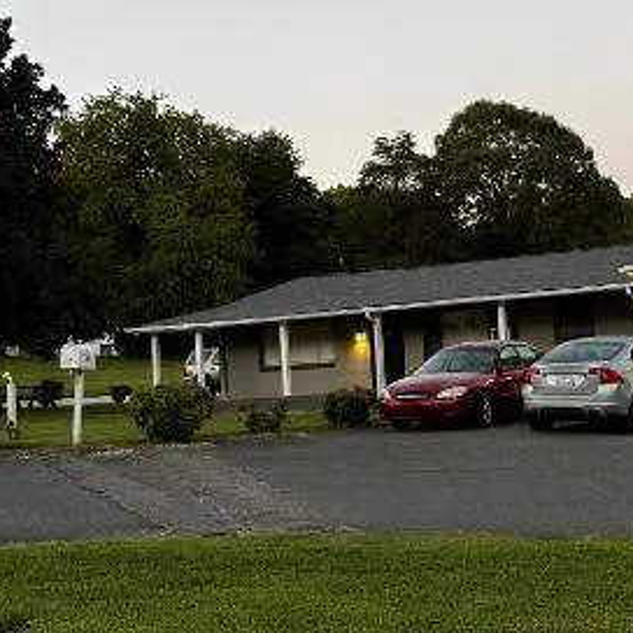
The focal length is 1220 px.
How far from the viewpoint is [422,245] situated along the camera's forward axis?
229 ft

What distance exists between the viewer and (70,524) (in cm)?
1066

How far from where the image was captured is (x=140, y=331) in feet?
114

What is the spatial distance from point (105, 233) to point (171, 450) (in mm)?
53687

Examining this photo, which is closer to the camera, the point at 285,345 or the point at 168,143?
the point at 285,345

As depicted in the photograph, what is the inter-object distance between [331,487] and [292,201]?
2527 inches

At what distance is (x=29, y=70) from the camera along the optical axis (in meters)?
44.6

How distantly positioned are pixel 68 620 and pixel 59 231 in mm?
37463

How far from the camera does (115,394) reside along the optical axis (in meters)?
32.5

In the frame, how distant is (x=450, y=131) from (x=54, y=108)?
32306 mm

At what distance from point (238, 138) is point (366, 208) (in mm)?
10120

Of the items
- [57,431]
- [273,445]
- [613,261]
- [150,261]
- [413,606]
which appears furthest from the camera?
[150,261]

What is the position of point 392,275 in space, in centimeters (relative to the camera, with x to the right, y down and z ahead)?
(221, -118, 3550)

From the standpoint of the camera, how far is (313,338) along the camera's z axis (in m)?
33.9

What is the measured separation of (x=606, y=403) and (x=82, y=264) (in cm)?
2783

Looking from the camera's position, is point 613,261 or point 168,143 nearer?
point 613,261

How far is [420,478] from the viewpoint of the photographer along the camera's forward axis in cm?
1317

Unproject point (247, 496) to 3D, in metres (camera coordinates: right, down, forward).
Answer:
(-0.67, 1.79, 12.15)

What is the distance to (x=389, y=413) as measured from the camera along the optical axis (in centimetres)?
2109

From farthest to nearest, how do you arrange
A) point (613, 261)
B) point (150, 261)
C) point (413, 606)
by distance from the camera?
1. point (150, 261)
2. point (613, 261)
3. point (413, 606)

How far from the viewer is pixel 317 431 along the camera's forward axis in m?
21.2

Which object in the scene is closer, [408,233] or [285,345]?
[285,345]

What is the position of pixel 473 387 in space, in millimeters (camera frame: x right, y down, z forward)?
(2703, 1220, 20878)
